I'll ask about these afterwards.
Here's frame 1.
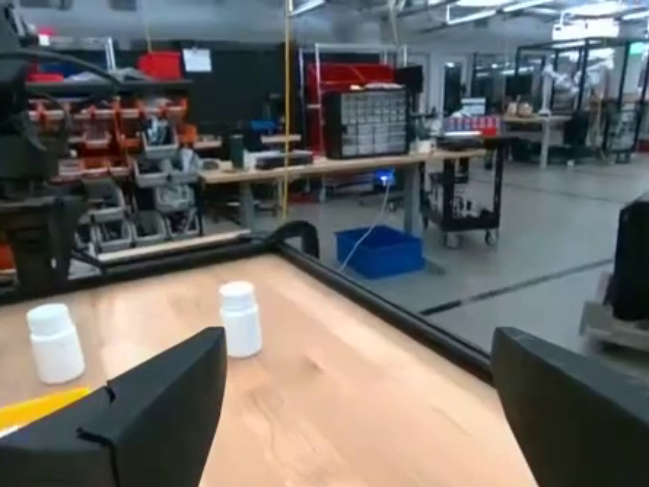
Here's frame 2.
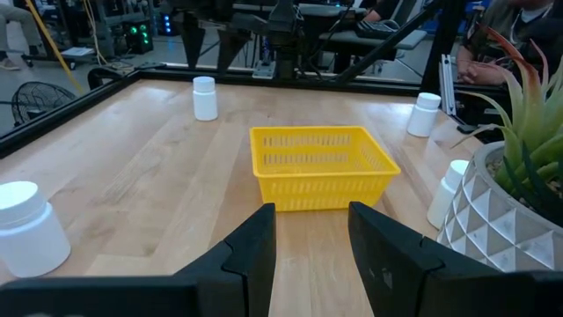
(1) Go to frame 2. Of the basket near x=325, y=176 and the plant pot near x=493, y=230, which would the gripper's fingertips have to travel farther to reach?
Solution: The basket
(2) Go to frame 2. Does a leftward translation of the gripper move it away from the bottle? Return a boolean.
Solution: False
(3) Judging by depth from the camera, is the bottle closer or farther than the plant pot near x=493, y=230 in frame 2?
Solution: Farther
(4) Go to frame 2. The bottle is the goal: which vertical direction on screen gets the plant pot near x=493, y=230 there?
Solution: Up
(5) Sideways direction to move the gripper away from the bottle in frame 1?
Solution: Right
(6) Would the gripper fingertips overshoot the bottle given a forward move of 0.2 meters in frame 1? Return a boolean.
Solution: False
